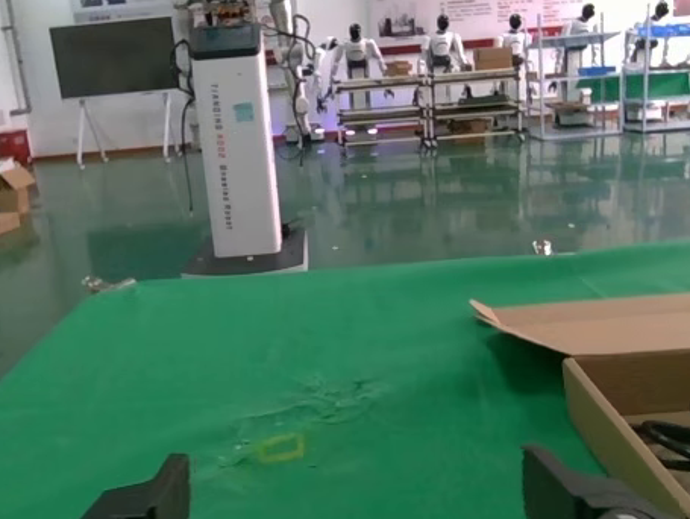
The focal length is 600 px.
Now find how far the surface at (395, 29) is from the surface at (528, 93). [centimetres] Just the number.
165
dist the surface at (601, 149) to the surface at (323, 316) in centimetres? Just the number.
515
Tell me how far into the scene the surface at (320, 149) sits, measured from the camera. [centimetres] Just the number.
596
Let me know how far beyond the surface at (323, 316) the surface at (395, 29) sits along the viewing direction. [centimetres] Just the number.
580
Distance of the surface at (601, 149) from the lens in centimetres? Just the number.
526
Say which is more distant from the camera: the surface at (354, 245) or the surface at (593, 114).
surface at (593, 114)
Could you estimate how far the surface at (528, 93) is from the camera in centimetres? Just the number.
604
